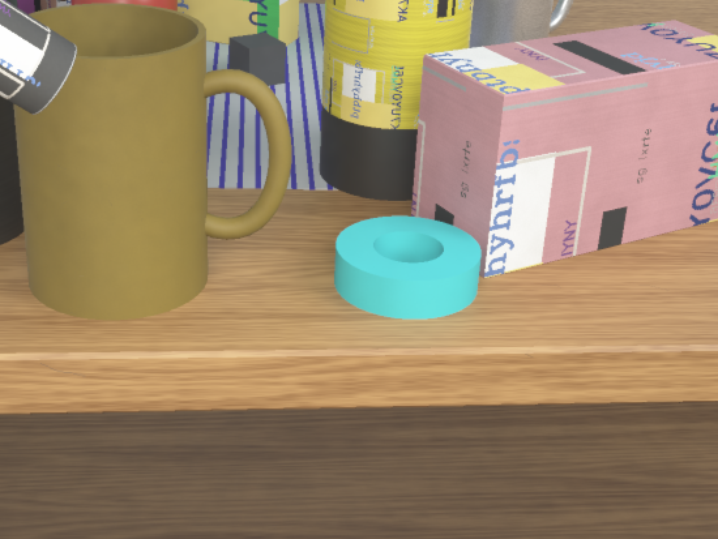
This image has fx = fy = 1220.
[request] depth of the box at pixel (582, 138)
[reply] 562 millimeters
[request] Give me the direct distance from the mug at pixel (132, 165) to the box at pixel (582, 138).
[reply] 208 millimeters
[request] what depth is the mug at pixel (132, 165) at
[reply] 487 millimeters
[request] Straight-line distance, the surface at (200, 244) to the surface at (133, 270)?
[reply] 36 millimeters
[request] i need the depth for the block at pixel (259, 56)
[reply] 781 millimeters
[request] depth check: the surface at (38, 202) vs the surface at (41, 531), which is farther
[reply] the surface at (41, 531)
